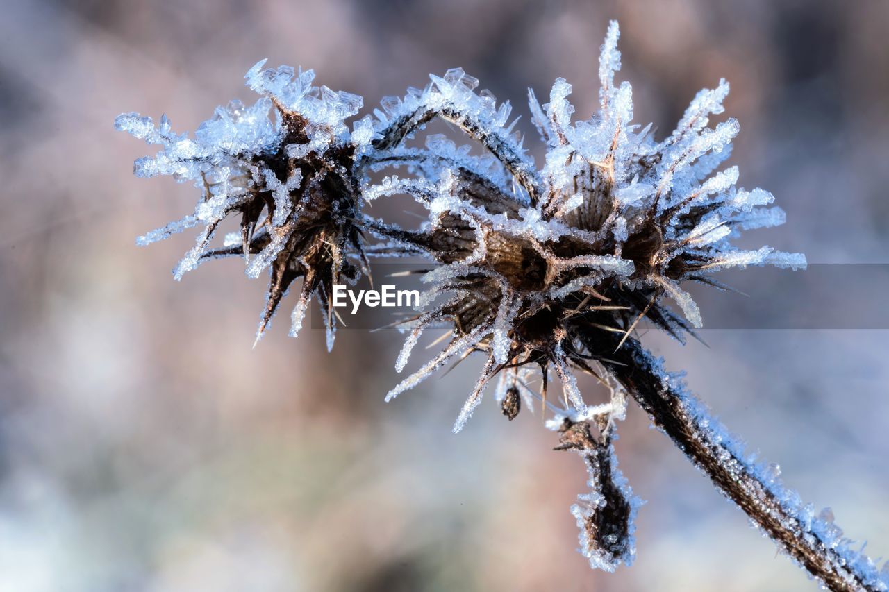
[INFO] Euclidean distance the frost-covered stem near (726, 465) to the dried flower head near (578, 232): 22 mm
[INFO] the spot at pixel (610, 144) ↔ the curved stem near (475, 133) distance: 11 mm
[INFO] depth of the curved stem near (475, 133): 56 mm
